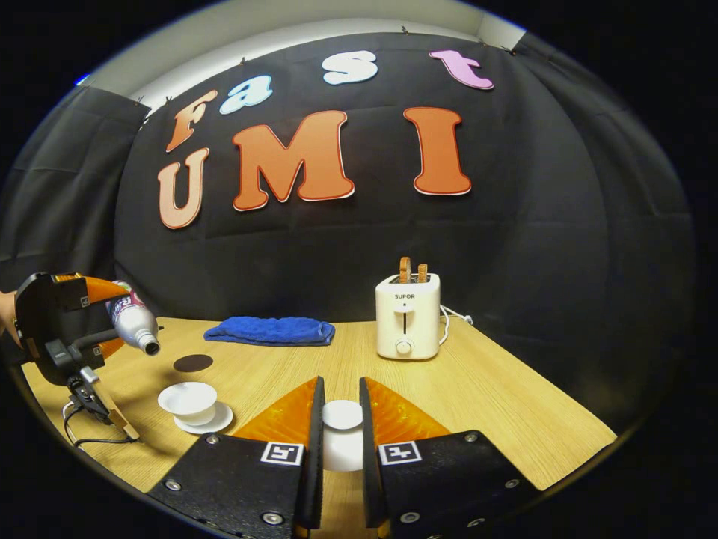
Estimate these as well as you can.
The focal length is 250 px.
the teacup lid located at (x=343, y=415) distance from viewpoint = 107 millimetres
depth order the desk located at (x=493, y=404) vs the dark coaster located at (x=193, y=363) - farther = the dark coaster
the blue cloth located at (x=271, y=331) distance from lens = 587 millimetres
